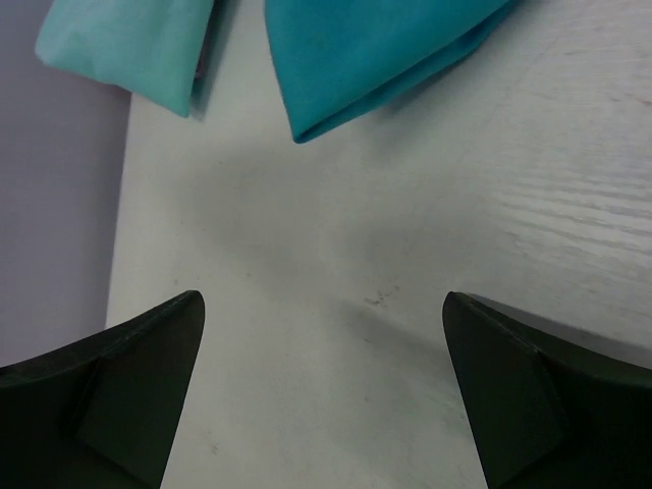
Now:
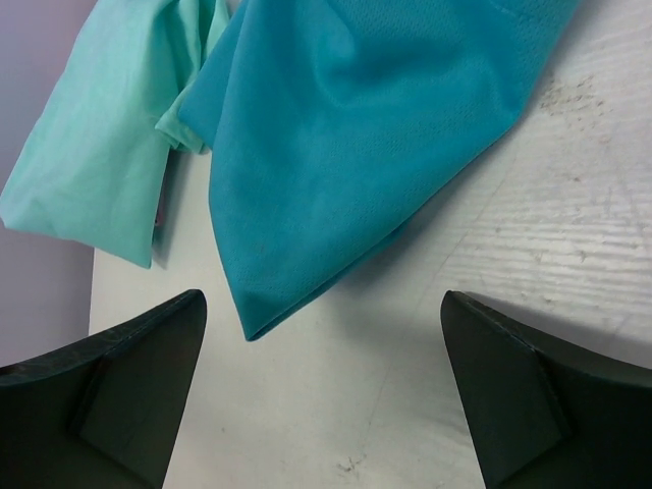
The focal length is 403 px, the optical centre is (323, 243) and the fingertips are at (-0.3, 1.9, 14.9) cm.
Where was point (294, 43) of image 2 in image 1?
out of view
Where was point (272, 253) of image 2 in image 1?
[332, 46]
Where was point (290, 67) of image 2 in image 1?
out of view
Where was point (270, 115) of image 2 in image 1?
out of view
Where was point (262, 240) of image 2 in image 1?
[321, 34]
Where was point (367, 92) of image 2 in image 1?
out of view
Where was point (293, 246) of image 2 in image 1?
[357, 38]
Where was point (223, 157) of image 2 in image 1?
out of view
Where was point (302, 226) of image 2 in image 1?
[368, 18]
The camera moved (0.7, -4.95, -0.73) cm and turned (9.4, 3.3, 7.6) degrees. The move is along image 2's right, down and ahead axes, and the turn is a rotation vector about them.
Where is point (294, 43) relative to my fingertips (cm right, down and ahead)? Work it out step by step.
Same point in image 1: out of view, so can't triangulate
Estimated depth ≈ 18.1 cm
Right of the camera = (x − centre x) × depth / focal length = (294 − 323) × 18.1 / 403 = -1.3 cm
Down from the camera = (y − centre y) × depth / focal length = (43 − 243) × 18.1 / 403 = -9.0 cm
From the fingertips = (right, down, depth) − fingertips = (-1.3, -9.0, 18.1) − (-0.3, 1.9, 14.9) = (-1.0, -10.9, 3.2) cm
If I closed now, would that point be between the fingertips? no
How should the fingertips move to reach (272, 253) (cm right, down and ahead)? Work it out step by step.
Same point in image 1: (332, 46)
Lens distortion: small
Corrected for the turn = (332, 46) rotated by (-9.4, -3.3, -7.6) degrees = (289, 124)
Parallax in y = 124 − 253 = -129 px
Pixels from centre = 124 − 243 = -119 px
Depth = (focal length × move down − pixels from centre × move ahead) / parallax = (403 × (-4.95) − (-119) × (-0.73)) / (-129) = (-1994.85 − 86.87) / (-129) = -2081.72 / (-129) = 16.1 cm
Right of the camera = (x − centre x) × depth / focal length = (272 − 323) × 16.1 / 403 = -2.0 cm
Down from the camera = (y − centre y) × depth / focal length = (253 − 243) × 16.1 / 403 = 0.4 cm
From the fingertips = (right, down, depth) − fingertips = (-2.0, 0.4, 16.1) − (-0.3, 1.9, 14.9) = (-1.7, -1.5, 1.2) cm
If I closed now, would that point be between the fingertips? no
